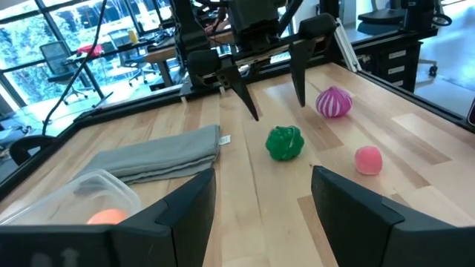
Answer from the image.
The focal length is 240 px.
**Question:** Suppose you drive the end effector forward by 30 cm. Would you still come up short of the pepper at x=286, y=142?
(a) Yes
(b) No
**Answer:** (b)

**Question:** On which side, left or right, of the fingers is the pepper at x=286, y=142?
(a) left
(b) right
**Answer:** (b)

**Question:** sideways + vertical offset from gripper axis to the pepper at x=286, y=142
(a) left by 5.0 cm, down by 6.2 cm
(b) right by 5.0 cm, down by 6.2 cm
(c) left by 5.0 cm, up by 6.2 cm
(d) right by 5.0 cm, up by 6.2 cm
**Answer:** (b)

